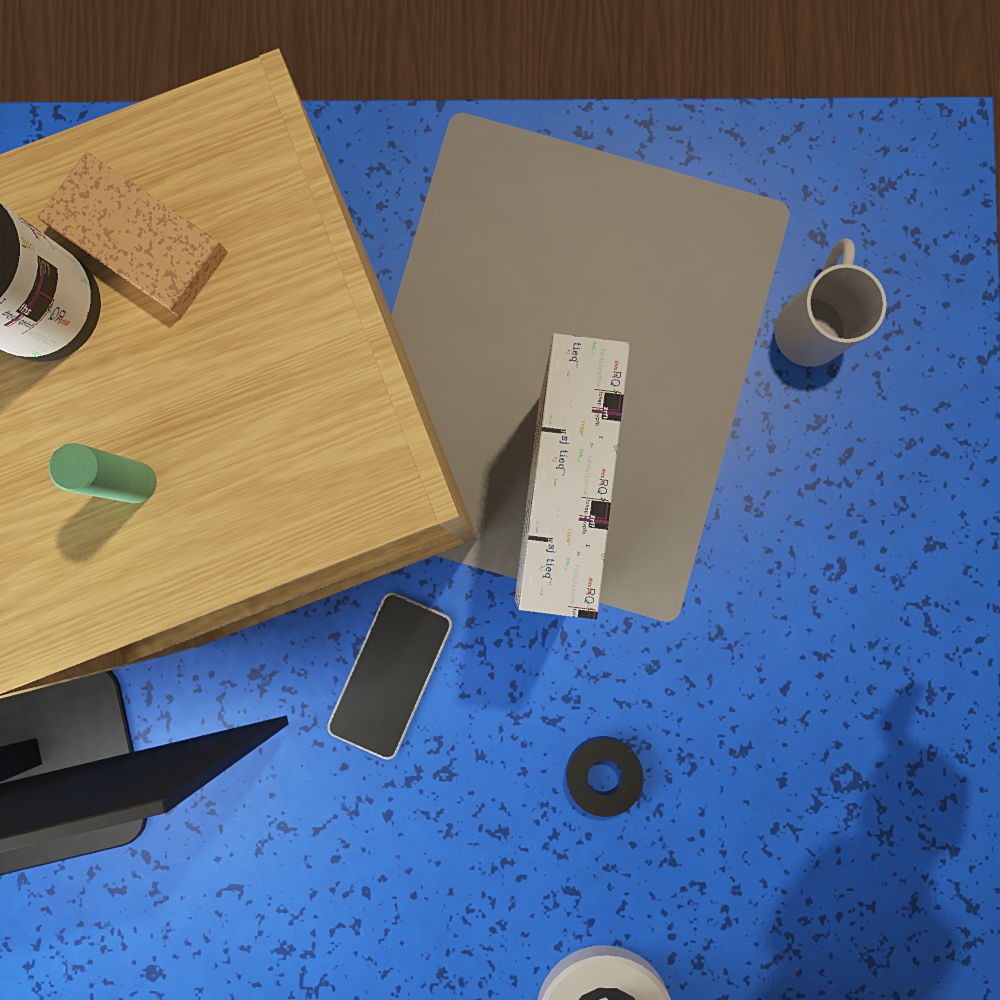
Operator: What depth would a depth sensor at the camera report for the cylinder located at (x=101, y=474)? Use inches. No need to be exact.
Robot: 20 inches
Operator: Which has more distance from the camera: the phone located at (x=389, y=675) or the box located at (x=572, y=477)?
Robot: the phone
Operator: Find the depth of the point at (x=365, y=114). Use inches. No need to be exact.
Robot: 42 inches
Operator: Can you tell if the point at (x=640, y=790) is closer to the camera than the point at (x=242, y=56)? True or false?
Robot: true
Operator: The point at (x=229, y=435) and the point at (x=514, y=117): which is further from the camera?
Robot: the point at (x=514, y=117)
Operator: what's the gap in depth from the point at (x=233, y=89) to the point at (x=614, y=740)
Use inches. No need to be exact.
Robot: 16 inches
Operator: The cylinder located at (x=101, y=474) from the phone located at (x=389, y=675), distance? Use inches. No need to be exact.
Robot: 21 inches
